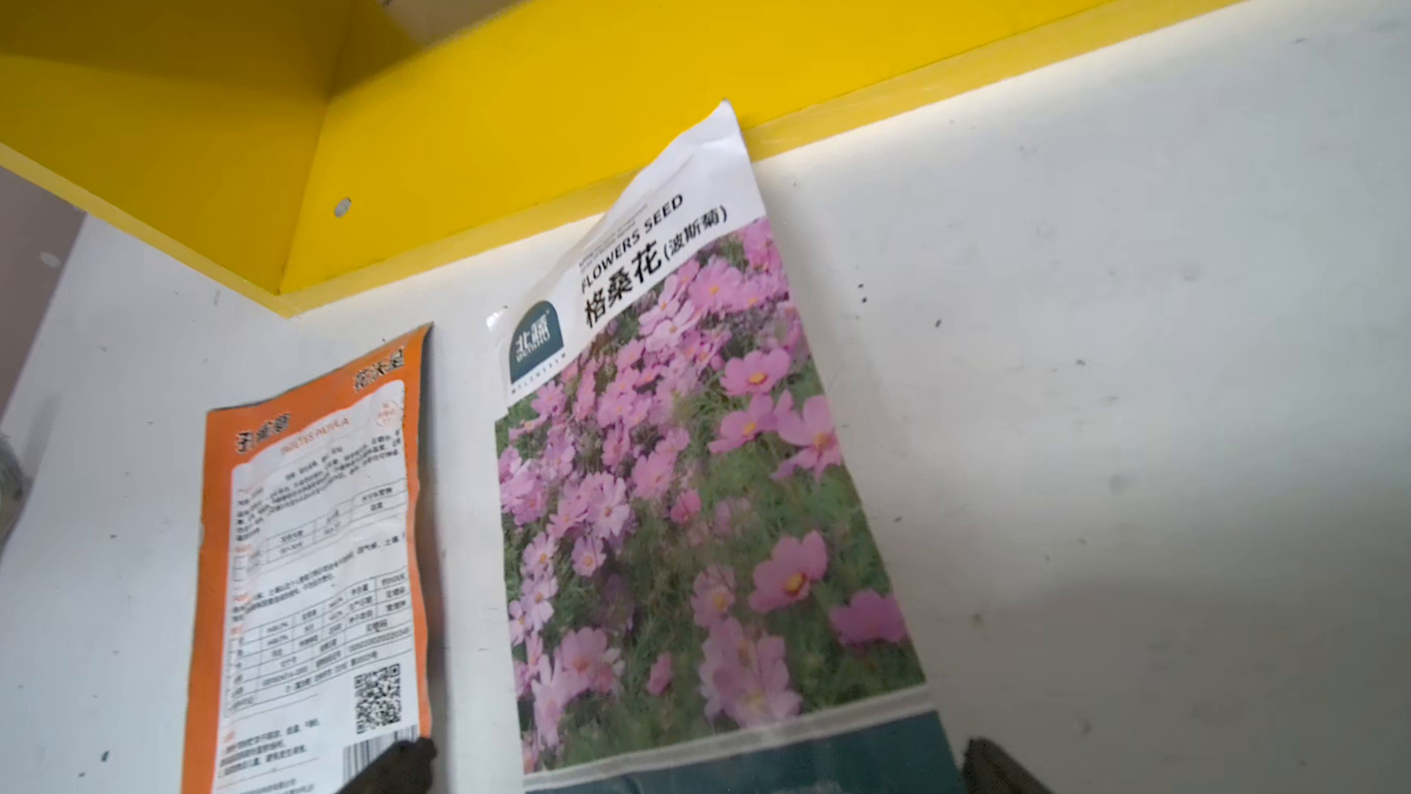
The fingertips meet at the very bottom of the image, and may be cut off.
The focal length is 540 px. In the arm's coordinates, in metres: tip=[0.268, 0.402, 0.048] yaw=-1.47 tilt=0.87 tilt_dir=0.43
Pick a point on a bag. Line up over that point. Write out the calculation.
Bag: at (735, 742)
Spot straight below the gripper: (712, 756)
Gap right in the picture ~ 0.004 m
Gap up in the picture ~ 0.003 m
Picture right, in the arm's axes = (cos(yaw), sin(yaw)) = (cos(-1.47), sin(-1.47)) = (0.101, -0.995)
Picture up, in the arm's axes = (-sin(yaw), cos(yaw)) = (0.995, 0.101)
Move = gap right * picture right + gap up * picture up = 0.004 * (0.101, -0.995) + 0.003 * (0.995, 0.101) = (0.003, -0.004) m
Target = tip + move = (0.268, 0.402) + (0.003, -0.004) = (0.271, 0.398) m
Distance to move = sqrt(0.003**2 + (-0.004)**2) = 0.005 m
Lined up to begin with (within 0.02 m)? 0.005 < 0.02, so yes
